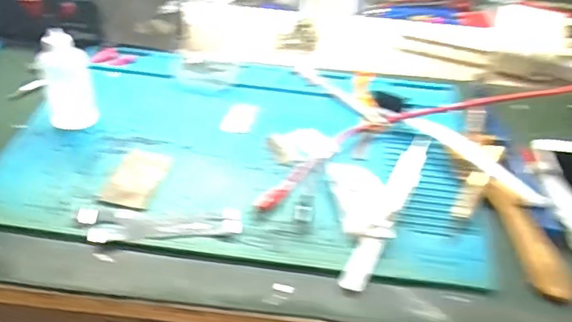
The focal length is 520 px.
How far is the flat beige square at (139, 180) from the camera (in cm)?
40.3
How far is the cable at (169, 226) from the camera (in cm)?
36.8
